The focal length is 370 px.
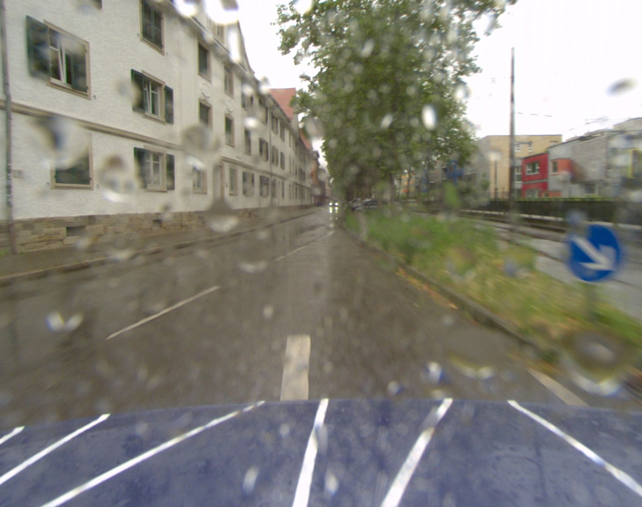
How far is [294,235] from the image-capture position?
16.5 m

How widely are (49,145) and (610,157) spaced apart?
4100cm

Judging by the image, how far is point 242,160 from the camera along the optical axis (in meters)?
23.6

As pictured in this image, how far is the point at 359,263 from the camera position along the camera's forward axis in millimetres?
7419

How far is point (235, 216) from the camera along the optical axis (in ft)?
75.2

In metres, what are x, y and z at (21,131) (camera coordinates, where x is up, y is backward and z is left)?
(3.24, -9.53, 7.94)

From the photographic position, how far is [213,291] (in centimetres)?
699

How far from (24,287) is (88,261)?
200 cm

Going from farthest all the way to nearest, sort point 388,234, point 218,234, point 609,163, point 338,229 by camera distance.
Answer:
point 609,163
point 218,234
point 338,229
point 388,234

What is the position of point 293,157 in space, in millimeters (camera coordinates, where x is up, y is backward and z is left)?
(11667, -43530, 3219)

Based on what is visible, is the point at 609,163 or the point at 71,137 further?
the point at 609,163

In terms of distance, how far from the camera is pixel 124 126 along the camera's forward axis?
13054 mm

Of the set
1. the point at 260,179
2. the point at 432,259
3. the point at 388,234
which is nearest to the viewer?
the point at 432,259

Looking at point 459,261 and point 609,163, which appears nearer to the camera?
point 459,261

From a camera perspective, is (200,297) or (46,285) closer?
(200,297)

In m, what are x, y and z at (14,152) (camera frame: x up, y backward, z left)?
(2.65, -9.43, 7.99)

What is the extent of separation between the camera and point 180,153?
53.6 ft

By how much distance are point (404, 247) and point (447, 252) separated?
883 millimetres

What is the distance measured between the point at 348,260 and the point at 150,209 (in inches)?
411

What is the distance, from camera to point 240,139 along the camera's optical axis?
2287 centimetres

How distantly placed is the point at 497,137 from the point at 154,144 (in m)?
62.6

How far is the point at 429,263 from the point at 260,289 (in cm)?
314

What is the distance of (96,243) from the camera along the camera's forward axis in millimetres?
12143
